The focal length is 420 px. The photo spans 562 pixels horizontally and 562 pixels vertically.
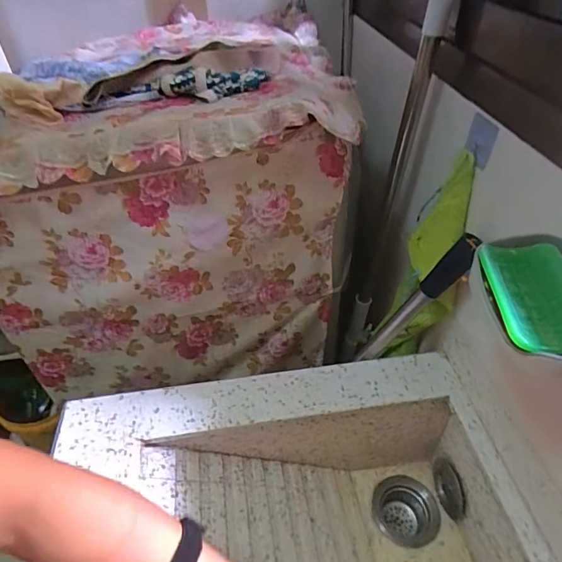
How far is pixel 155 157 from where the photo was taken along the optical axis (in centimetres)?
50.9

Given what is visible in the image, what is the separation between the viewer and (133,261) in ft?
1.974

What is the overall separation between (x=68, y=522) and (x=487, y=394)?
1.595ft

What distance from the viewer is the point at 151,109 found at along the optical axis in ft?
1.828

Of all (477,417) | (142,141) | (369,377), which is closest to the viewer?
(142,141)

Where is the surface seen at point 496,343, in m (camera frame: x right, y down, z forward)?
(0.262, 0.076, 0.511)

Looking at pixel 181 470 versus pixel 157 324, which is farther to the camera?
pixel 157 324

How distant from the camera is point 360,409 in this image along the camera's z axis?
59.6 centimetres

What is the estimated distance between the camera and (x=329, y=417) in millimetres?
596

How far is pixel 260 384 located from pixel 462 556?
0.402 metres

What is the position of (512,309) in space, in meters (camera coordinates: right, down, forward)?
(0.183, 0.022, 0.332)

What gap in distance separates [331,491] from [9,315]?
575 millimetres

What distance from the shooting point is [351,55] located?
0.966 meters

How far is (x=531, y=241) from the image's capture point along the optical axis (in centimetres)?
37.9

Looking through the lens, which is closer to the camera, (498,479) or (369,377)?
(498,479)

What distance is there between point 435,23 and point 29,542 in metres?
0.665

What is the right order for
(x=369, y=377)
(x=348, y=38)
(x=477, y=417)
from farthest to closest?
(x=348, y=38) → (x=369, y=377) → (x=477, y=417)

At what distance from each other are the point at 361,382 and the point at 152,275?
34.6 centimetres

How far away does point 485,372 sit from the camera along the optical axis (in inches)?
21.48

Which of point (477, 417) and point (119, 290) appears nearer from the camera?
point (477, 417)

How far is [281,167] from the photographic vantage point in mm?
551

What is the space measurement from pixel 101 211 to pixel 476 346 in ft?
1.739

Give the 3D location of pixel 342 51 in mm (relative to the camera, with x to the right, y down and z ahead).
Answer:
(137, -509, 932)
